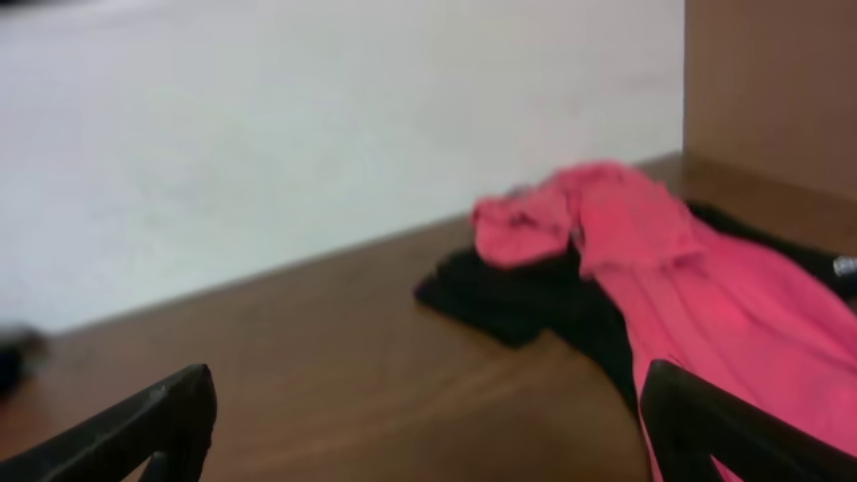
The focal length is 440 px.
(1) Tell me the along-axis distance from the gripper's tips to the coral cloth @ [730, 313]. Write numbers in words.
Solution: twenty centimetres
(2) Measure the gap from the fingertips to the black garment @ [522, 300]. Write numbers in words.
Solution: thirty-two centimetres
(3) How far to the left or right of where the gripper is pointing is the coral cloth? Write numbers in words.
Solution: right: twenty-three centimetres
